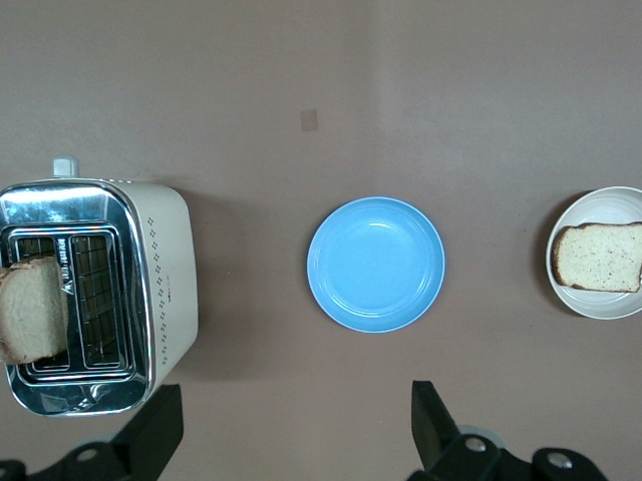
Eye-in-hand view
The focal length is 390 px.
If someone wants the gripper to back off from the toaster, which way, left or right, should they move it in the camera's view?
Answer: right
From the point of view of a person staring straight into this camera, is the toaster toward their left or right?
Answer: right
